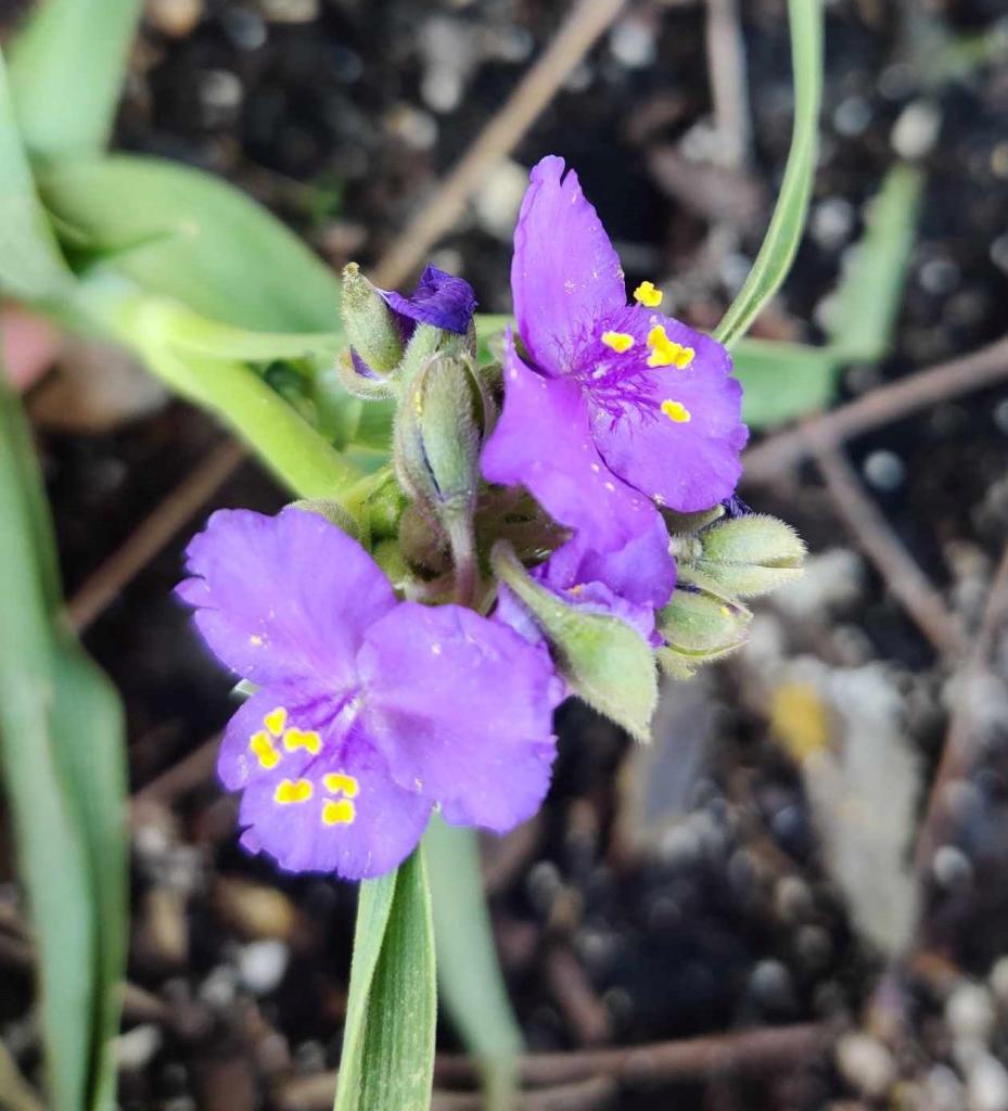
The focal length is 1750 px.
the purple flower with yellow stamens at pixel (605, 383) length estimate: 0.03 m
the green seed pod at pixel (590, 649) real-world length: 0.02 m
